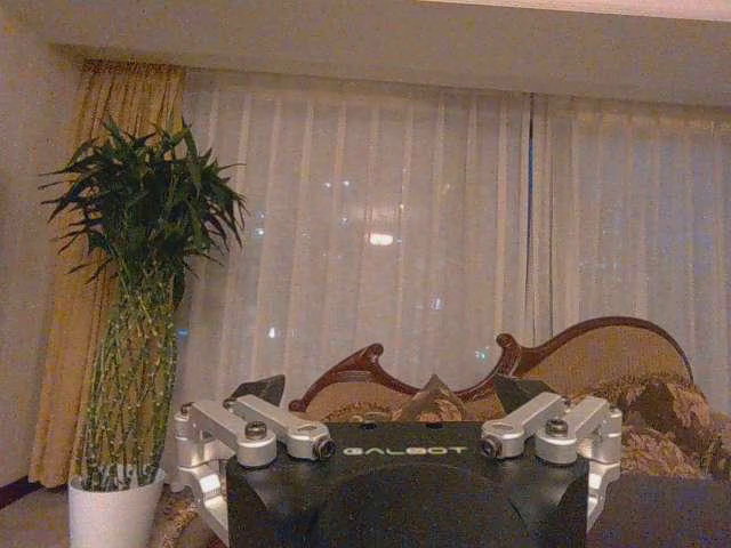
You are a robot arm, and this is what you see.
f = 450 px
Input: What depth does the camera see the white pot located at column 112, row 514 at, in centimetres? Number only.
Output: 162.6
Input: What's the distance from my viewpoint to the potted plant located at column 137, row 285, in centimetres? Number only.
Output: 178.8
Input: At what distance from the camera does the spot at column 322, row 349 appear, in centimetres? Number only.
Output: 255.8
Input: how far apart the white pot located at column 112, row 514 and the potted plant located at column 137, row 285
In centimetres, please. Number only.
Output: 84.5
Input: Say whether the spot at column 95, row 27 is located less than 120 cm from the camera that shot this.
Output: No.
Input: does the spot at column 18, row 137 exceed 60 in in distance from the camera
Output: Yes.
